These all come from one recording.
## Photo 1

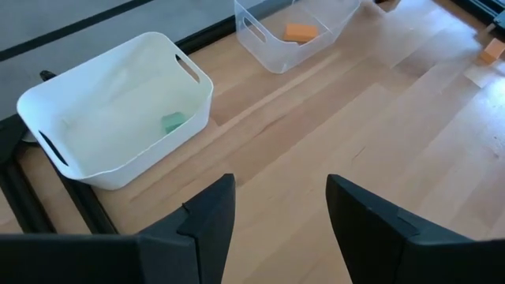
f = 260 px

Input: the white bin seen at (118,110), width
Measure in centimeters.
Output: 20 centimetres
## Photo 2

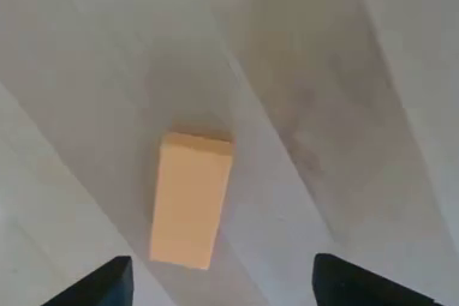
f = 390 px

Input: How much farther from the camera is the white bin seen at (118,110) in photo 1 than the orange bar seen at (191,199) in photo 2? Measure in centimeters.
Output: 20 centimetres
